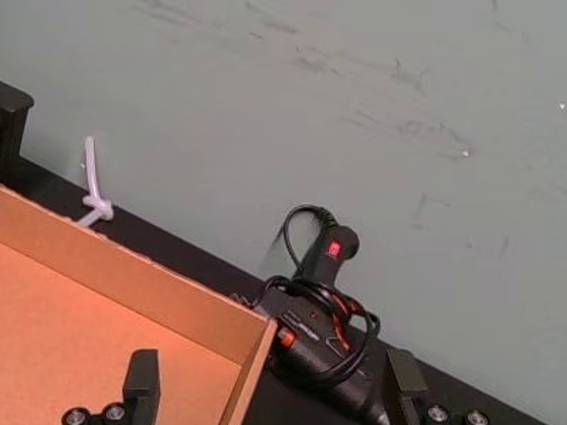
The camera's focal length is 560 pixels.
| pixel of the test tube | test tube not found |
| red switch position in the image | <333, 250> |
